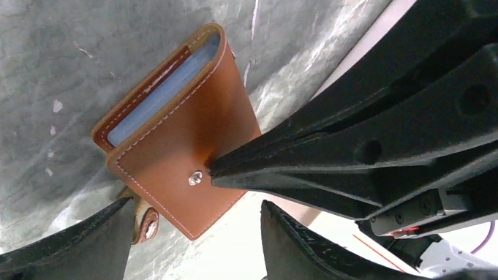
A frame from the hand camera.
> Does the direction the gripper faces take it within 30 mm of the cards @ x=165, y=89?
nope
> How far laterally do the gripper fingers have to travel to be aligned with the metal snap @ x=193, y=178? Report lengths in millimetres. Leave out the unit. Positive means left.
+2
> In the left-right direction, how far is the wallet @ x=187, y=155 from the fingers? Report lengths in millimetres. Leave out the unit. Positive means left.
+5
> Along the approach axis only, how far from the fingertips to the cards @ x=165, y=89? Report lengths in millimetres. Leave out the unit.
32
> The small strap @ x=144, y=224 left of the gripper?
yep
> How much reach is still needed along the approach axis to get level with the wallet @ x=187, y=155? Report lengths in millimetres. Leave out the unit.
19
